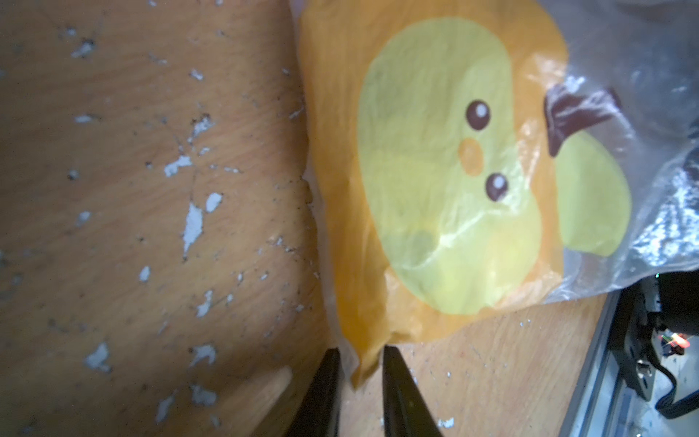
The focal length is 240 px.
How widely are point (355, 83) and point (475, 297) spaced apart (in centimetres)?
6.9

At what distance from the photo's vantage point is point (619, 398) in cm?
22.2

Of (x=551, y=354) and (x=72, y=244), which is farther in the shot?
(x=551, y=354)

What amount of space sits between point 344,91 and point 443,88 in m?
0.027

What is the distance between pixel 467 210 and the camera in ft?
0.228

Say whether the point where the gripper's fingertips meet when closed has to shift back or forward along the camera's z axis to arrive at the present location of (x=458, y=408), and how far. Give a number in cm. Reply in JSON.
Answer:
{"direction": "forward", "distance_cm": 3.8}

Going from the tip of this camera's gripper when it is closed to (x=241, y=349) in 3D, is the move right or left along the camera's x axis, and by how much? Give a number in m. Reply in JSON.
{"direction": "left", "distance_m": 0.042}

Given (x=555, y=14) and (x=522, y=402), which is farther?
(x=522, y=402)

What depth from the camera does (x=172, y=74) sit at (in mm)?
86

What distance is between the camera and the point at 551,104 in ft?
0.233

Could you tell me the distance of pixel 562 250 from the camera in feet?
0.277

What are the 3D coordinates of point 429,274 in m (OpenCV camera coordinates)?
(0.020, 0.014, 0.069)

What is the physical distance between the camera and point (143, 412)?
0.073m

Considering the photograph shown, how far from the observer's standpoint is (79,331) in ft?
0.226

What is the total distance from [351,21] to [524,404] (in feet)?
0.722

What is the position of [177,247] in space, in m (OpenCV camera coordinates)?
(-0.060, 0.008, 0.082)

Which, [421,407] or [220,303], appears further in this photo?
[220,303]

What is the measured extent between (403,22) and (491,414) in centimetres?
18.8

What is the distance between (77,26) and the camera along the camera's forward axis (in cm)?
7.5

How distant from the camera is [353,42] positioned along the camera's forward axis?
0.219 feet

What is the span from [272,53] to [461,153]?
90 millimetres

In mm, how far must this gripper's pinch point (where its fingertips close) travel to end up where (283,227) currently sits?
57

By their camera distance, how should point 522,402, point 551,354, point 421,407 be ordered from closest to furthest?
point 421,407 → point 522,402 → point 551,354

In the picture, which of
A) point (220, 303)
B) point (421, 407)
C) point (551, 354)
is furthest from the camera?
point (551, 354)

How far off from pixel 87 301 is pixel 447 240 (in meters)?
0.105

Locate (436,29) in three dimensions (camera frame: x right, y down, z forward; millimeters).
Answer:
(21, -49, 67)

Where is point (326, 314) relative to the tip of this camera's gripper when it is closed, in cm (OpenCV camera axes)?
(-1.3, -1.4, 0.7)
